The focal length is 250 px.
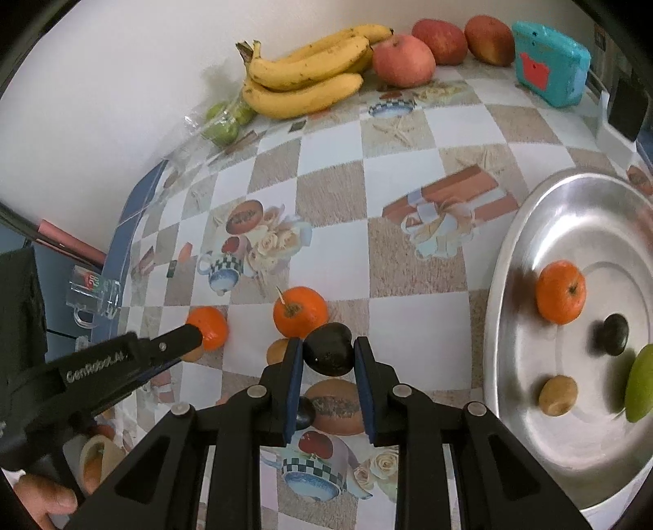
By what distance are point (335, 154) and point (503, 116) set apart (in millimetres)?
173

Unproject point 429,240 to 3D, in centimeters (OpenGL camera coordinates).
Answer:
(7.0, 2.7, -15.8)

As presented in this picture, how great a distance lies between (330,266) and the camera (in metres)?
0.185

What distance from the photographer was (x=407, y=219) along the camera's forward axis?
0.168 meters

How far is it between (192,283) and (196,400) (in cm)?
12.9

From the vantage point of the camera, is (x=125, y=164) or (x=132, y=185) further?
(x=132, y=185)

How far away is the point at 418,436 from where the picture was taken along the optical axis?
0.184ft

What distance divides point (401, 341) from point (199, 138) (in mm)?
386

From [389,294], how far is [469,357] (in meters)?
0.067

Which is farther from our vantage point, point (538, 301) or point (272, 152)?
point (272, 152)

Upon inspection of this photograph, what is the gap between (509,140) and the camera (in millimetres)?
145

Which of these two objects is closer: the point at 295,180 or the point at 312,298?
the point at 312,298

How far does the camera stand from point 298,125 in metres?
0.258

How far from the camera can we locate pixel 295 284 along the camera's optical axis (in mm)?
195

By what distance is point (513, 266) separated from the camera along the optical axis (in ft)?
0.349

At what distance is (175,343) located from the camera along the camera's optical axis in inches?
5.43

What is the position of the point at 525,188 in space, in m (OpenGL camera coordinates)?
(0.149, 0.069, -0.133)

